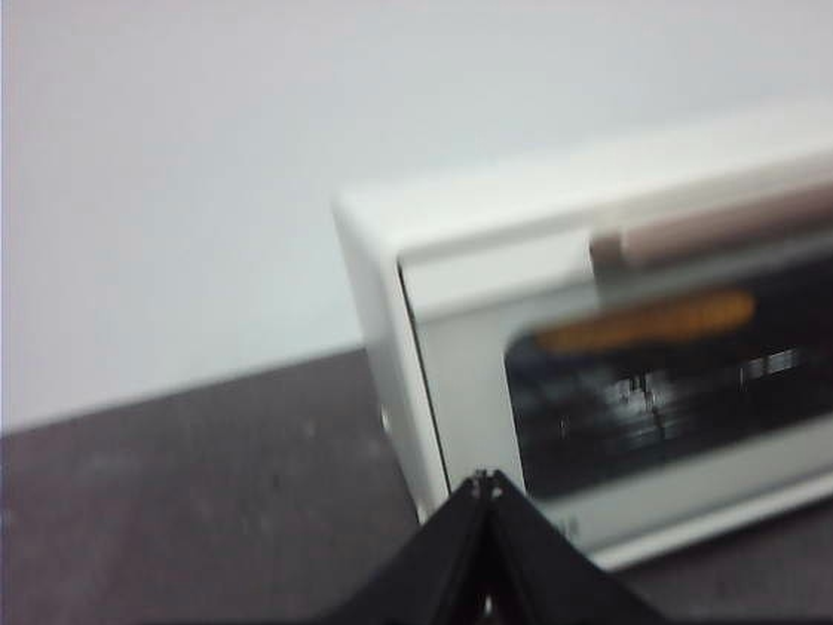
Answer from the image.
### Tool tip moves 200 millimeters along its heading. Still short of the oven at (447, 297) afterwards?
No

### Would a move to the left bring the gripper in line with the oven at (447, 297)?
Yes

